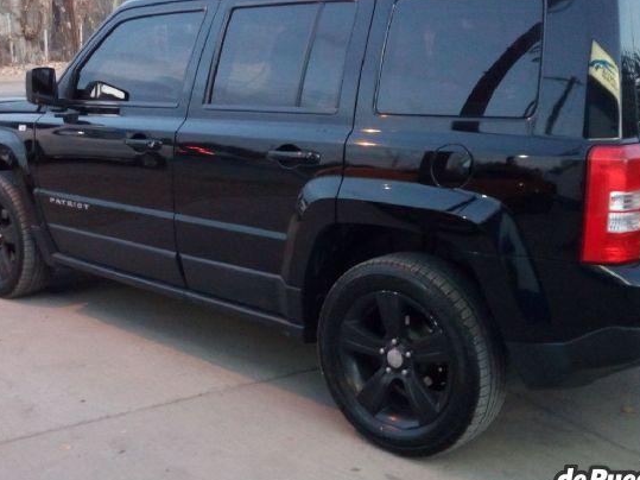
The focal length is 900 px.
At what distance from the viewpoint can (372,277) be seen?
3.56 m

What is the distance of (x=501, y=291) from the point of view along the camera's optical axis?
128 inches

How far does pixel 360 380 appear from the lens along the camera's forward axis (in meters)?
3.77

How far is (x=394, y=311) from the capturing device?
140 inches

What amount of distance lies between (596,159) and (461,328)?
0.79 metres

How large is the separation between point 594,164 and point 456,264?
28.4 inches

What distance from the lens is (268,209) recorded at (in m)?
3.95

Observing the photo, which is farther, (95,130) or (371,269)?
(95,130)

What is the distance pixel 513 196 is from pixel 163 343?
248 cm

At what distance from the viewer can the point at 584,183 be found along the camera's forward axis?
9.99ft

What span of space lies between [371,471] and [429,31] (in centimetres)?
174

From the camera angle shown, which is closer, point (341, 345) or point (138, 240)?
point (341, 345)

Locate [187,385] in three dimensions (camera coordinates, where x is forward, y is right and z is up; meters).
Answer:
(4.40, -0.65, -0.71)

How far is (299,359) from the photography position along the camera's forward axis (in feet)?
15.6

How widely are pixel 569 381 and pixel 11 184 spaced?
3640 millimetres

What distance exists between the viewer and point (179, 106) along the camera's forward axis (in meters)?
4.40

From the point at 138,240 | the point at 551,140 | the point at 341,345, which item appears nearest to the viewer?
the point at 551,140

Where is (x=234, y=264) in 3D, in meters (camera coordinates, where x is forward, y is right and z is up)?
(4.19, -0.40, -0.11)

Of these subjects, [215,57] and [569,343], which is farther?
[215,57]

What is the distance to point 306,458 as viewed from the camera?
3.66 meters

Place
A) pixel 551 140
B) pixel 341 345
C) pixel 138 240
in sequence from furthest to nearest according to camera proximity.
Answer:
1. pixel 138 240
2. pixel 341 345
3. pixel 551 140

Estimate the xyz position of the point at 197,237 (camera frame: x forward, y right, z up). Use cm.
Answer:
(431, -59, 1)

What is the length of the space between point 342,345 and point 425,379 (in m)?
0.37
